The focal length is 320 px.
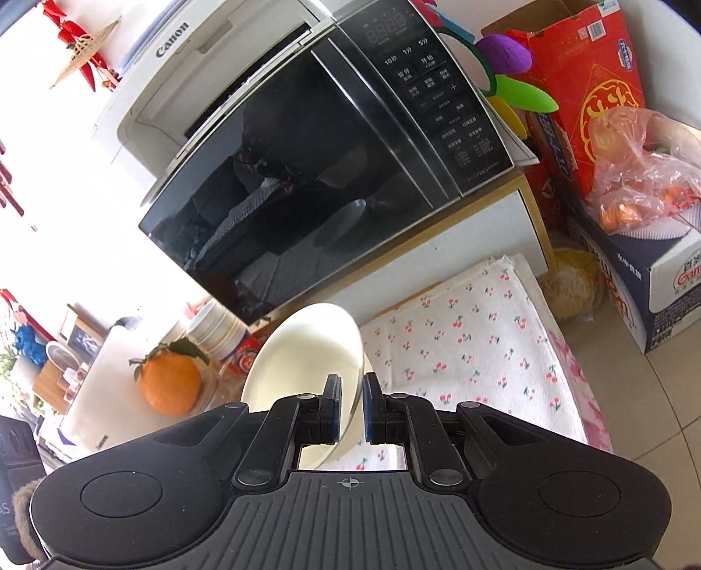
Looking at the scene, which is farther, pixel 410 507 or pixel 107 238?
pixel 107 238

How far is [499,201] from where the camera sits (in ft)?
1.304

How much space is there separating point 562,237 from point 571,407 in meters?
0.479

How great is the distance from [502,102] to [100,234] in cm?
103.4

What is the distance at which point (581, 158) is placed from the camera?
400 millimetres

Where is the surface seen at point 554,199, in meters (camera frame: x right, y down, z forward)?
(0.459, -0.233, 0.609)

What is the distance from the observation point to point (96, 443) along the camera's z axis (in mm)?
390

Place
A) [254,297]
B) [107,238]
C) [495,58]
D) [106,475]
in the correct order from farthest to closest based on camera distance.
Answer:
[107,238] > [254,297] > [495,58] > [106,475]

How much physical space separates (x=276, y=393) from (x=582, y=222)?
0.603m

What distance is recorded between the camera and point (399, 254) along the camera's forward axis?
0.463 m

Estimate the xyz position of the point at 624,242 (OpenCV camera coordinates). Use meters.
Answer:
(0.418, -0.092, 0.366)

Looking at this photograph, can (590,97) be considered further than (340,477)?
Yes

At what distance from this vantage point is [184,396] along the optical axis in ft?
1.356

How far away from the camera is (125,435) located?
1.340ft

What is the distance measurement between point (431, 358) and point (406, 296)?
0.453 feet

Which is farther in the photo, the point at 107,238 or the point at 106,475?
the point at 107,238

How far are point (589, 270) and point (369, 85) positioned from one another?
0.543 meters

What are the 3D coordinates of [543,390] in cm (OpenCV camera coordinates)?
(18.5, 8.4, 26.8)

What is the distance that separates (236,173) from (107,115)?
0.640 ft

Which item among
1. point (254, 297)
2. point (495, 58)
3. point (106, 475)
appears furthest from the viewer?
point (254, 297)

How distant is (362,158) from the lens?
0.330 metres

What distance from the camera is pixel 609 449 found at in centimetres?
19.9

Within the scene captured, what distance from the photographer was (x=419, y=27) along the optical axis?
23.0 centimetres
